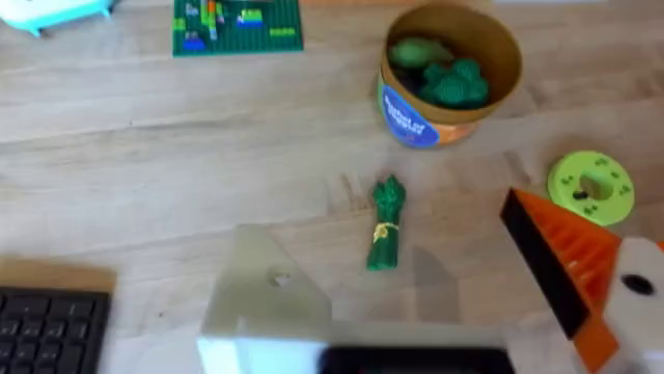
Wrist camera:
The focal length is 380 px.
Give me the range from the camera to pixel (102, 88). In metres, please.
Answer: Somewhere near 0.461 metres.
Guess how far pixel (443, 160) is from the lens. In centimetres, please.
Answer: That's 44.5 centimetres.
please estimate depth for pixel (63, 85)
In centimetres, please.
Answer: That's 45.9 centimetres.
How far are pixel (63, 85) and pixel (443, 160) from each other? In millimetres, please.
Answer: Roughly 467 millimetres in a straight line.
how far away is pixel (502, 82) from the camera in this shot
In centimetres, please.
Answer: Roughly 39.6 centimetres from the viewpoint.
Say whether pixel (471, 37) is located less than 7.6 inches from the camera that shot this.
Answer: no
